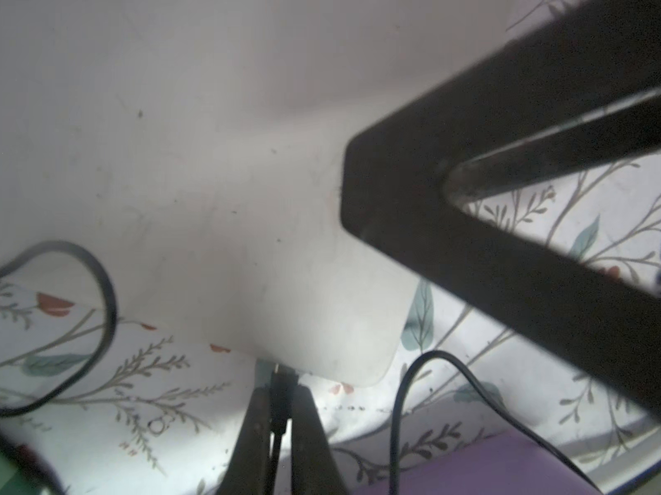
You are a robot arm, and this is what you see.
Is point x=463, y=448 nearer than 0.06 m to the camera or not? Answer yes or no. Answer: No
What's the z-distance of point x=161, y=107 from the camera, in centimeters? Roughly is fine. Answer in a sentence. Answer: From the viewpoint of this photo, point x=161, y=107 is 7 cm away.
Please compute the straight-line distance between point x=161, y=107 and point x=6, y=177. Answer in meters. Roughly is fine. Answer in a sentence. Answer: Going straight from point x=161, y=107 to point x=6, y=177 covers 0.05 m.
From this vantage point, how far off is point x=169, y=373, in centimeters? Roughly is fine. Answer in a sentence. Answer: From where the picture was taken, point x=169, y=373 is about 8 cm away.
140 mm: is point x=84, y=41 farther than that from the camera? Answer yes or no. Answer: No
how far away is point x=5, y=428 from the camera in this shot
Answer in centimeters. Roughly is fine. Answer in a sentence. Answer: The z-distance from the camera to point x=5, y=428 is 7 cm.
